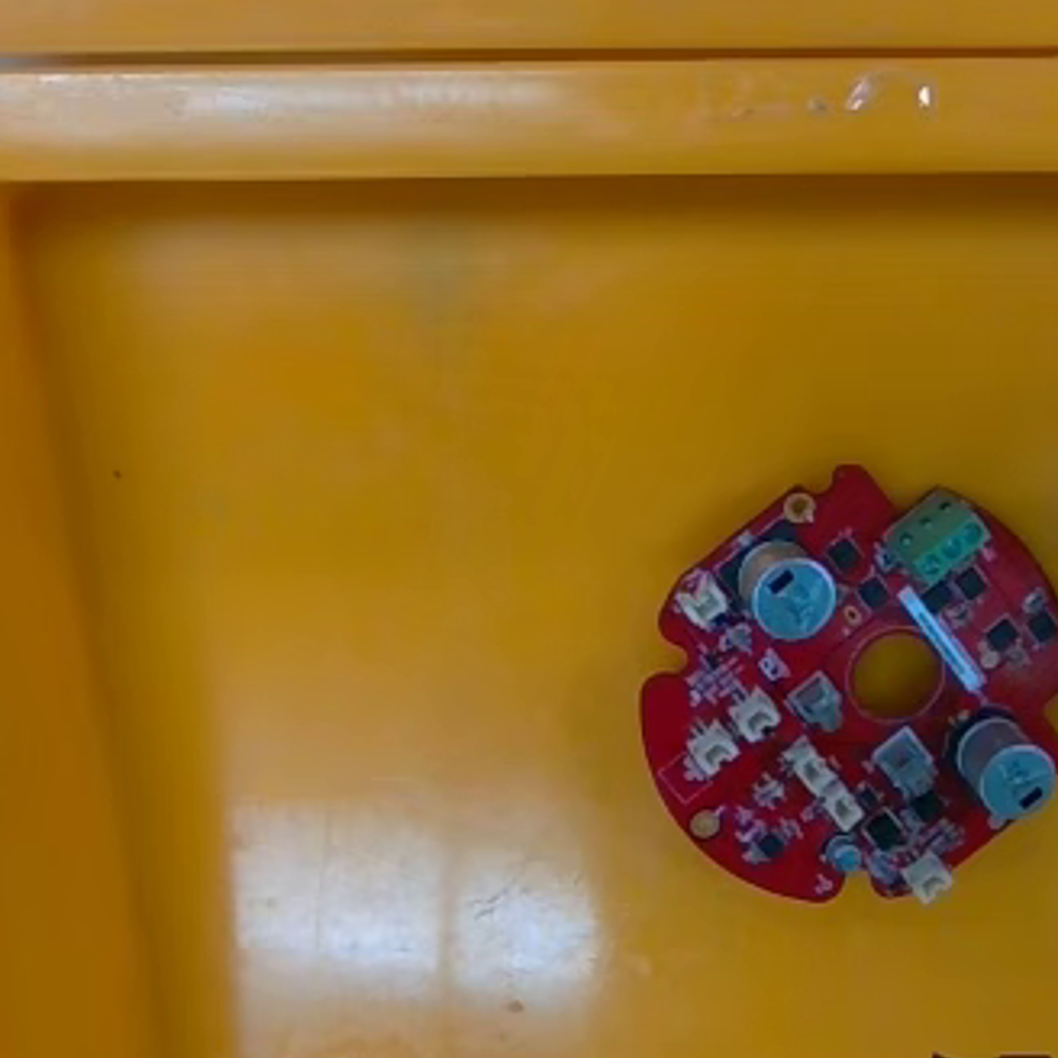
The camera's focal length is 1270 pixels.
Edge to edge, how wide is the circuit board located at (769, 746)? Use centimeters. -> Just about 9.1 centimeters.
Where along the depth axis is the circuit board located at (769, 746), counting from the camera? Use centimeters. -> About 26.4 centimeters from the camera.
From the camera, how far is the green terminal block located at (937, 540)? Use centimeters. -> 25.2 centimeters.
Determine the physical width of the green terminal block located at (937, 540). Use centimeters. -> It measures about 1.7 centimeters.
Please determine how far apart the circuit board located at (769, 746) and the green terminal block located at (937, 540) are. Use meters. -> Around 0.055 meters.
